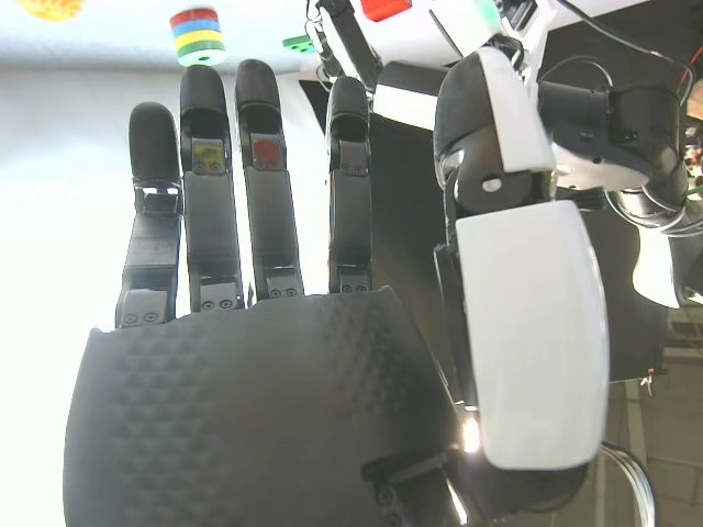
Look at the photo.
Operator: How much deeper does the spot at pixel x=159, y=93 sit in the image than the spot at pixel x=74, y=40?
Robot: 4.6 inches
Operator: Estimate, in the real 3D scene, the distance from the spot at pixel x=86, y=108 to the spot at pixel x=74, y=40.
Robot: 2.9 inches
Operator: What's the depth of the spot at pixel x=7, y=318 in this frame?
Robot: 12.5 inches
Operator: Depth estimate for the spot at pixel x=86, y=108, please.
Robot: 14.7 inches
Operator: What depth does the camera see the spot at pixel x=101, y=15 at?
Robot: 11.4 inches
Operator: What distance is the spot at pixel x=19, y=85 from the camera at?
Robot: 13.2 inches
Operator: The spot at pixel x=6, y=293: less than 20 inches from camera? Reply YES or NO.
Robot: YES
